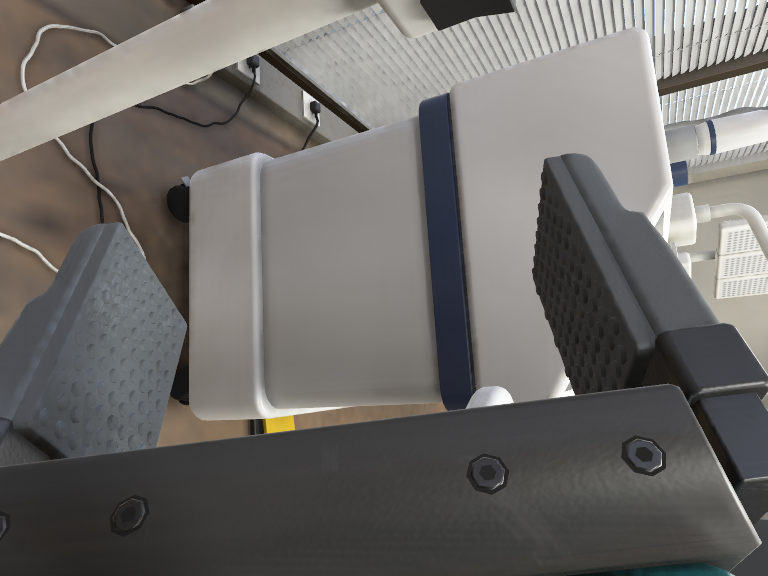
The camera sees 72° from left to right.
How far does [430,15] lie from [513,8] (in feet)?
0.104

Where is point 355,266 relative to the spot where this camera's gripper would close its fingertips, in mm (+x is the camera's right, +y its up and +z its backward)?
(-37, 26, -731)

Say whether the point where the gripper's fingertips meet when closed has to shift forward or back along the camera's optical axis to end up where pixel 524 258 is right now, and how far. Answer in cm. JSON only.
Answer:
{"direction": "forward", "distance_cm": 59.1}

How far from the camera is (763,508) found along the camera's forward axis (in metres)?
0.071

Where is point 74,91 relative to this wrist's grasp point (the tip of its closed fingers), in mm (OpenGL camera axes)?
(-162, 100, -162)

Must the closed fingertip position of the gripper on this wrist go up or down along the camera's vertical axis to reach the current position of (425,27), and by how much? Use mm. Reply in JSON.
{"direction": "up", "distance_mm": 101}

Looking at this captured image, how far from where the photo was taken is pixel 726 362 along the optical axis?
0.072m

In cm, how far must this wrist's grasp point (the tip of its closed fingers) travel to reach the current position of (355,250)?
73.7

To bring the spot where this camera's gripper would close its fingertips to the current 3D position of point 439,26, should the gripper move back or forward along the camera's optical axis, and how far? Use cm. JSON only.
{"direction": "forward", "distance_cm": 8.4}

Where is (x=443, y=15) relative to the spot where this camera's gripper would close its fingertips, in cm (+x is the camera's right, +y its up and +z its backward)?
(3.3, 9.8, -7.7)

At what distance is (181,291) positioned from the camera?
1.126m

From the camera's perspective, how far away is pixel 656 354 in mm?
79

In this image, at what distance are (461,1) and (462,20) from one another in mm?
11

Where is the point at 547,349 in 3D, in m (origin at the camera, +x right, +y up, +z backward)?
(0.215, -0.081, -0.693)

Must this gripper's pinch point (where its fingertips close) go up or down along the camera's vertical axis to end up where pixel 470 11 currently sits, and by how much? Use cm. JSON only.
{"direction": "up", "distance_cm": 9.9}

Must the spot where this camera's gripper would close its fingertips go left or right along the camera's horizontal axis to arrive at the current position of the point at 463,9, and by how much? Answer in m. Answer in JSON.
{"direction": "right", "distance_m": 0.041}

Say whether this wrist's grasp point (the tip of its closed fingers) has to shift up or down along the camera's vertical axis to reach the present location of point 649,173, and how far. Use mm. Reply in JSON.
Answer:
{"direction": "up", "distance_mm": 135}

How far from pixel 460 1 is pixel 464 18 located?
1.0cm

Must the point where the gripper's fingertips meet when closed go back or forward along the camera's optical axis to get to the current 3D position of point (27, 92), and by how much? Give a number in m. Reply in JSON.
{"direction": "forward", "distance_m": 0.182}

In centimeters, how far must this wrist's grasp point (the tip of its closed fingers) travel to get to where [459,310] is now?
63.7
